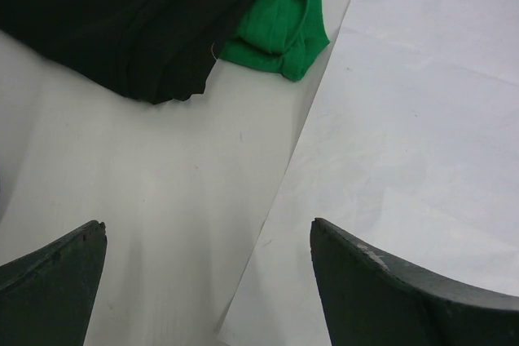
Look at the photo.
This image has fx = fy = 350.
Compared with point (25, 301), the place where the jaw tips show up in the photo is higher.
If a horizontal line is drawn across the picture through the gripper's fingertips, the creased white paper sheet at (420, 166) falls above it.
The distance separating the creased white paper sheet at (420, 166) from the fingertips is 161 mm.
